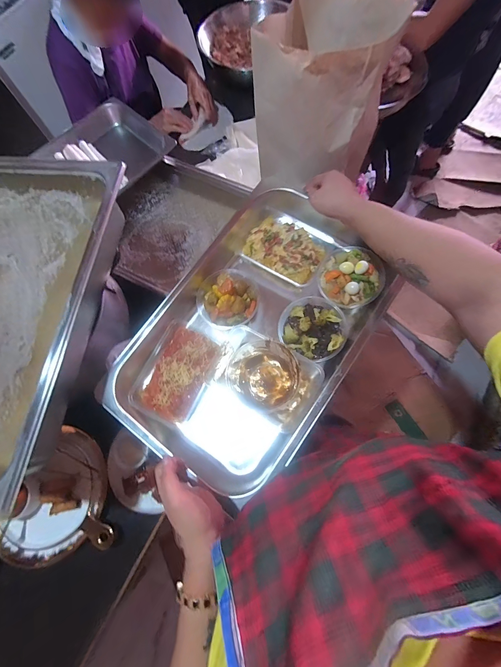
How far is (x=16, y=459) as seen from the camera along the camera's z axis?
0.353 meters

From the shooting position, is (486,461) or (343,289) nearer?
(486,461)

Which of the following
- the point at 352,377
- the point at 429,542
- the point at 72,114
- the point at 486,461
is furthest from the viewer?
the point at 352,377

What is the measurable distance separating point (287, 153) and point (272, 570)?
0.650m

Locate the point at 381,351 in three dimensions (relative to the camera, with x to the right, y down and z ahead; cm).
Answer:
(66.9, 9.2, 144.0)

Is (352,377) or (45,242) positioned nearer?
(45,242)

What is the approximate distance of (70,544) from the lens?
0.564 metres

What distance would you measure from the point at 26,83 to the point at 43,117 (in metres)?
0.126

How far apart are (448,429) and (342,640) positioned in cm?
137.0

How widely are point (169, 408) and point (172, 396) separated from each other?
2.1 cm

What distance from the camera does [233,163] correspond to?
2.697ft

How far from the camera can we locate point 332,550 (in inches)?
8.13

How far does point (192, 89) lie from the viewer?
0.840 m

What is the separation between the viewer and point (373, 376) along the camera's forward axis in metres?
1.414

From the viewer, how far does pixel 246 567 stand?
0.782 feet

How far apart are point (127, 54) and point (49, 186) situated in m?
0.649

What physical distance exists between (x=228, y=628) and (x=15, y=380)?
1.341ft

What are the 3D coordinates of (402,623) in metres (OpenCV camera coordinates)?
(0.079, 0.152, 0.148)

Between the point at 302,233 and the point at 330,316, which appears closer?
the point at 330,316

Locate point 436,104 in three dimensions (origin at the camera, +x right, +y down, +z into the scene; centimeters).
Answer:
(70.6, -86.8, 107.0)

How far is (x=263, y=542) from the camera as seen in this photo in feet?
0.802

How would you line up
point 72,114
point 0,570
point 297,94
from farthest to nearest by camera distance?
point 72,114 → point 0,570 → point 297,94

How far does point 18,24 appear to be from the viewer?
1.073 meters
